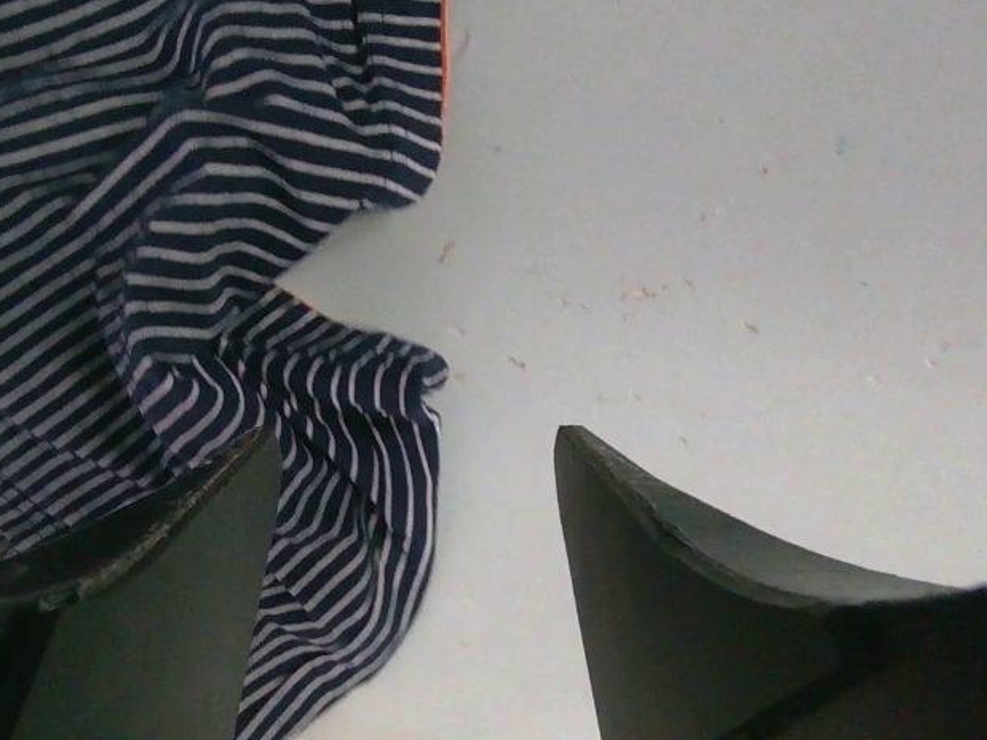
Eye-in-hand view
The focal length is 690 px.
1. Where does the striped underwear located at (80, 336) sit, left or right, with respect to the gripper? Answer in JSON.
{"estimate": "left"}
2. What is the depth value of the striped underwear located at (80, 336) in inches? No need to be exact. Answer in JSON.
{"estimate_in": 8}
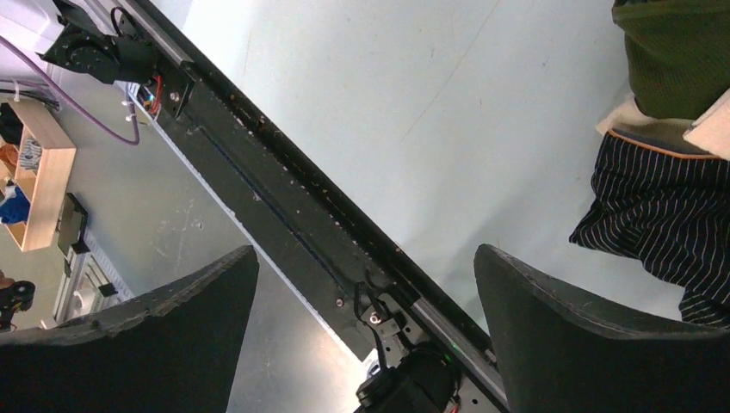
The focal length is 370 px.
3. Where does the striped cloth located at (655, 221) sit, left or right, with respect to the gripper? Answer in JSON.
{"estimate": "right"}
4. What is the depth value of the striped cloth located at (655, 221) in inches? No need to be exact. Answer in JSON.
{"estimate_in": 10}
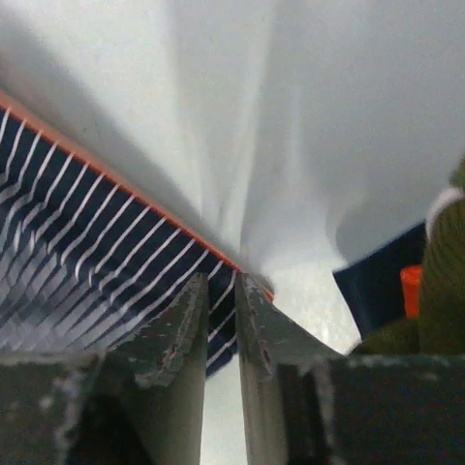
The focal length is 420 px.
5. Where does the striped cloth located at (49, 261) sit, left or right, with respect to the gripper? Answer in JSON.
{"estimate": "left"}
6. What is the depth value of the striped cloth located at (49, 261) in inches? No need to be exact. Answer in JSON.
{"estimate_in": 7}
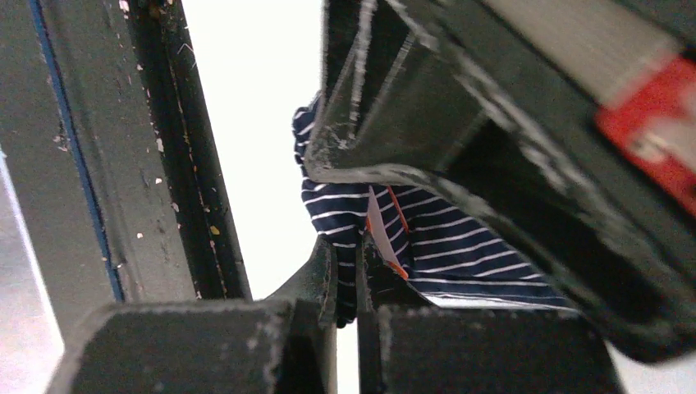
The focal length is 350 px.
7. Where does the striped cloth located at (460, 263) sit, left or right, with respect to the gripper? Answer in JSON.
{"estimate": "right"}
8. What is the depth value of the striped cloth located at (460, 263) in inches? No need to be exact. Answer in JSON.
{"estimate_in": 6}
